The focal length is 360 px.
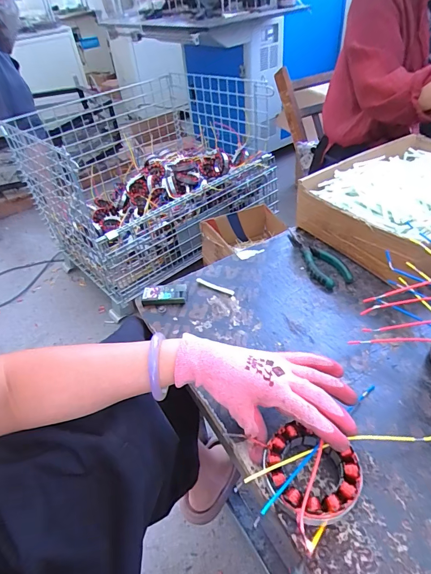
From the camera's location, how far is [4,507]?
0.344 m

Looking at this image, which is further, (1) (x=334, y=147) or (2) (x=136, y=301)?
(2) (x=136, y=301)

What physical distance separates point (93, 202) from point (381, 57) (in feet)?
3.996

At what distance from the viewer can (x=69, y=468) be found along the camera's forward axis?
0.371 meters

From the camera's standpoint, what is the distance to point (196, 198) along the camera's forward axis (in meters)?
1.273

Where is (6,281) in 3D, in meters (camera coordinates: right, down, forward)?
(-0.943, -0.025, 1.612)

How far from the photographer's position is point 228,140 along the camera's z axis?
1532 mm

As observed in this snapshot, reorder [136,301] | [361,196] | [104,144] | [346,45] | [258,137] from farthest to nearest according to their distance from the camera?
[104,144] > [258,137] > [136,301] > [346,45] > [361,196]

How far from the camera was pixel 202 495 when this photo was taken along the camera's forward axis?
668 millimetres

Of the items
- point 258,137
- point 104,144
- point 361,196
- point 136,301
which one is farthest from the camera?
point 104,144

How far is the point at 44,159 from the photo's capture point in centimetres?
120.0

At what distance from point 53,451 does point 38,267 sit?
1494 mm

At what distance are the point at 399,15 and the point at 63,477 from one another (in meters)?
1.039

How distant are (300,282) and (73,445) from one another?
37.5cm

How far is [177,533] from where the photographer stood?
2.668 feet

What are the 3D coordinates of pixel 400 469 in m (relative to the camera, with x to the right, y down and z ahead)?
(0.181, 0.180, 0.351)

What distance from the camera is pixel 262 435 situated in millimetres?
358

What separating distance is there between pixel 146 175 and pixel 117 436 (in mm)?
1218

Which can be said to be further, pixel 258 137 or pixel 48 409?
pixel 258 137

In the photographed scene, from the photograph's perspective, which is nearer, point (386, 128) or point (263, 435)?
point (263, 435)

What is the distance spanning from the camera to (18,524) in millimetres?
340

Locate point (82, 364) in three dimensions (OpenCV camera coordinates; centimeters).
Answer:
(-13.4, 7.8, 36.0)

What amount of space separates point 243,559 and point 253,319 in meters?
0.574
